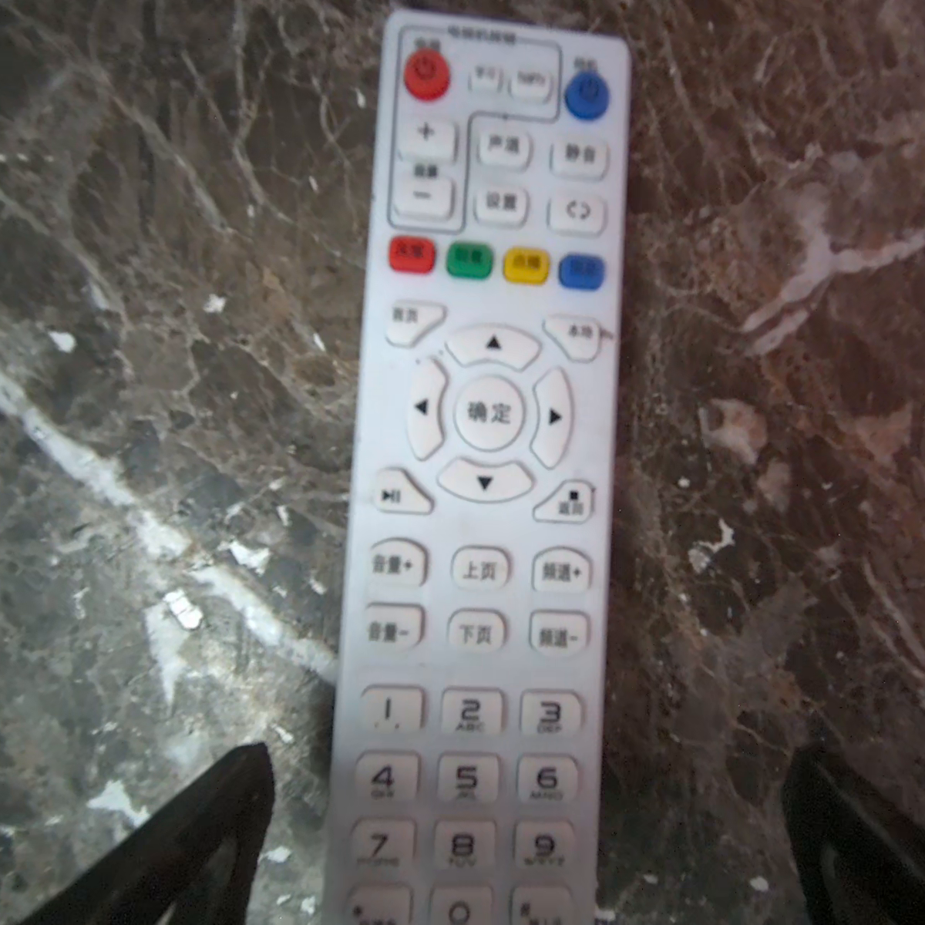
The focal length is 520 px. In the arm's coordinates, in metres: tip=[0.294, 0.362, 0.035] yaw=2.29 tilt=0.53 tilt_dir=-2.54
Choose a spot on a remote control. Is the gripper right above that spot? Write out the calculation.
Remote control: at (466, 753)
Spot straight below the gripper: (517, 767)
Error right in the image ≈ -0.009 m
Error up in the image ≈ 0.003 m
Image right, in the arm's axes = (cos(yaw), sin(yaw)) = (cos(2.29), sin(2.29)) = (-0.659, 0.752)
Image up, in the arm's axes = (-sin(yaw), cos(yaw)) = (-0.752, -0.659)
Move = error right × image right + error up × image up = -0.009 × (-0.659, 0.752) + 0.003 × (-0.752, -0.659) = (0.004, -0.009) m
New position = tip + move = (0.294, 0.362) + (0.004, -0.009) = (0.298, 0.353) m
Distance to move = √(0.004² + (-0.009)²) = 0.010 m
Lined up (within 0.02 m)? 0.010 < 0.02, so yes
